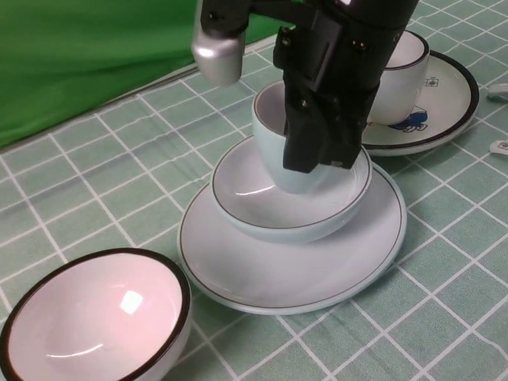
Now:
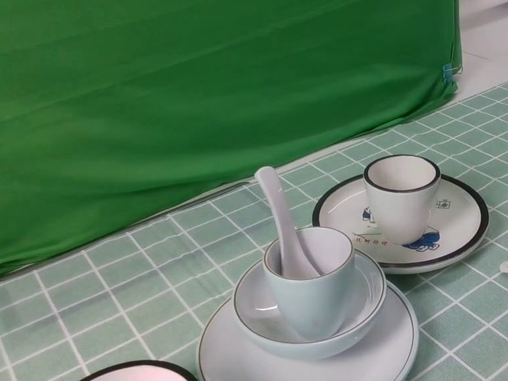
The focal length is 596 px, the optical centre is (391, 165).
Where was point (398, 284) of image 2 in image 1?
[385, 166]
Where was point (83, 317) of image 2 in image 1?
[55, 204]
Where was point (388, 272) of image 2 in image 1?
[374, 154]
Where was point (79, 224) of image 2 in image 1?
[41, 106]
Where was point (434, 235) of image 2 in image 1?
[422, 114]
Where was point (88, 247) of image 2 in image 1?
[54, 129]
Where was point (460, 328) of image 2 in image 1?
[448, 209]
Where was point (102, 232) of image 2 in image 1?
[68, 114]
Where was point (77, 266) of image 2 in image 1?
[44, 150]
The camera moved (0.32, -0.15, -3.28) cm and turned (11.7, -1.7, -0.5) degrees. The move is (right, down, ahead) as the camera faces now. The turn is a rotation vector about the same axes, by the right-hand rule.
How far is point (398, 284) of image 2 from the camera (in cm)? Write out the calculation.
Same point in image 1: (385, 166)
Lens distortion: small
Corrected for the turn = (385, 166) rotated by (-11.7, 1.7, 0.5) degrees = (402, 290)
Parallax in y = 290 − 284 = 6 px, too small to triangulate
Depth ≈ 57.8 cm
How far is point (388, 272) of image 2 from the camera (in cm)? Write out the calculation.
Same point in image 1: (374, 154)
Lens distortion: small
Corrected for the turn = (374, 154) rotated by (-11.7, 1.7, 0.5) degrees = (391, 277)
Parallax in y = 277 − 272 = 5 px, too small to triangulate
Depth ≈ 56.9 cm
